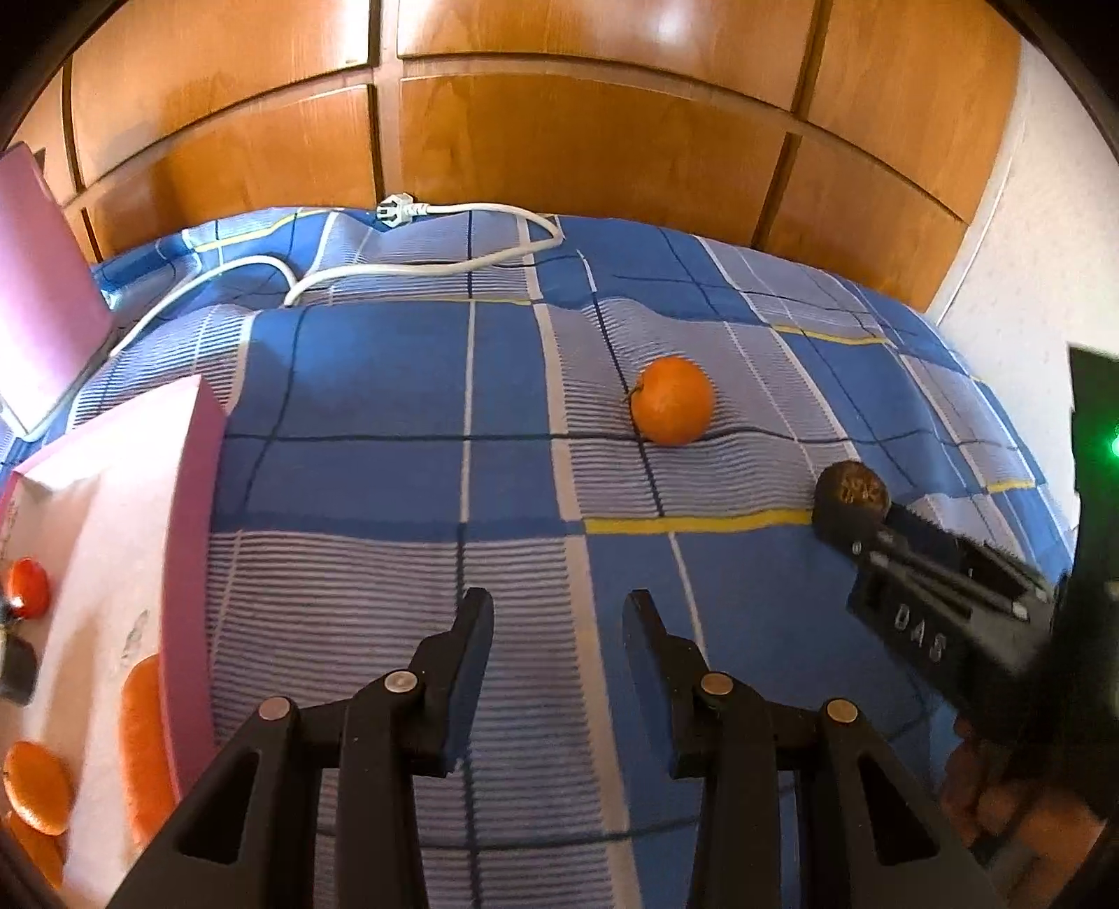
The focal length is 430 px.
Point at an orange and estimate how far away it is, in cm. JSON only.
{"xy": [673, 392], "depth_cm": 17.2}
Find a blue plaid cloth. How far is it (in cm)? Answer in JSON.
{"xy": [425, 437], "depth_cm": 17.7}
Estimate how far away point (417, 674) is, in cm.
7.7
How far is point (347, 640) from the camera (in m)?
0.123
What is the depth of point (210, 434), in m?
0.146
